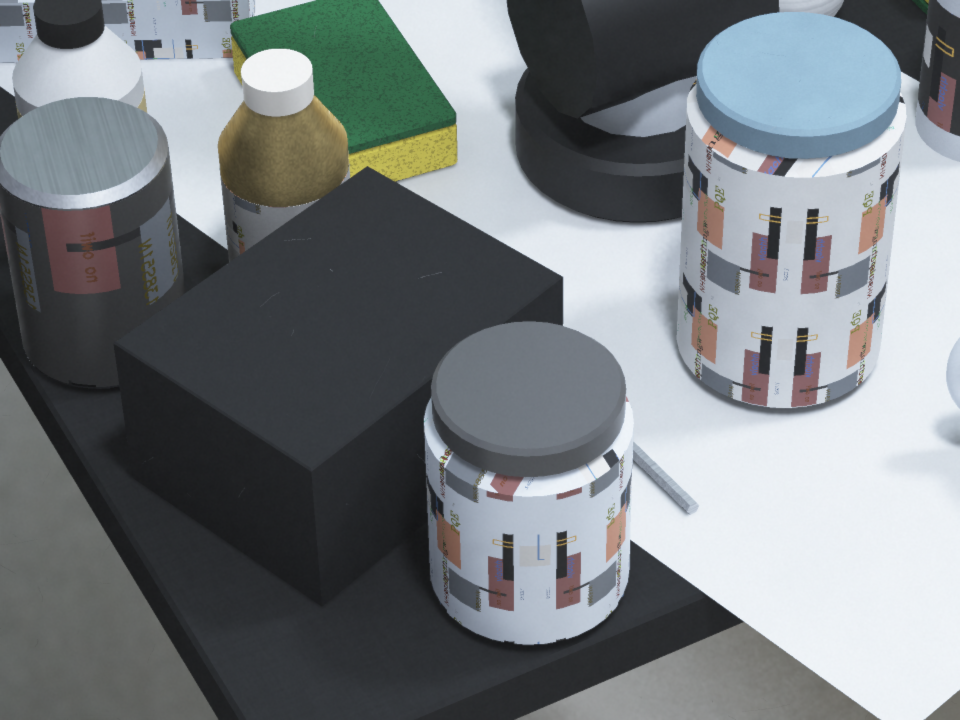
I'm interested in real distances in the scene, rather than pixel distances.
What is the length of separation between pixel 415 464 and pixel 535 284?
90 millimetres

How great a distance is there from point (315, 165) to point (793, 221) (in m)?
0.207

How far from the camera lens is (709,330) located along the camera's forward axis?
1.192 metres

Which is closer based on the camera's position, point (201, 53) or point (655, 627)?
point (655, 627)

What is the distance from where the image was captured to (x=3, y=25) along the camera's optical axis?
138.4cm

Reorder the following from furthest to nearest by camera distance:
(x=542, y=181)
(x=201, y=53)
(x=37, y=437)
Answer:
(x=37, y=437)
(x=201, y=53)
(x=542, y=181)

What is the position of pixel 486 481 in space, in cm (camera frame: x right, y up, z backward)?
(0.2, -4.6, -105.2)

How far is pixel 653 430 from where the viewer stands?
1202 mm

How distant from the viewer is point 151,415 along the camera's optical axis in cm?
114.2

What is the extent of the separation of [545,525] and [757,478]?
151 millimetres

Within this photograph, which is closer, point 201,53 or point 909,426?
point 909,426

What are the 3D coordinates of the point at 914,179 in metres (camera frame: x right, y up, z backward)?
(0.205, 0.085, -1.323)

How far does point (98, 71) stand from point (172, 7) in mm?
153

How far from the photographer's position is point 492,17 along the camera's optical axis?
1422mm

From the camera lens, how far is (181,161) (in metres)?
1.341

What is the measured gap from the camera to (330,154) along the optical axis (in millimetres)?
1195

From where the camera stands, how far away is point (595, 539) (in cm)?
107.8
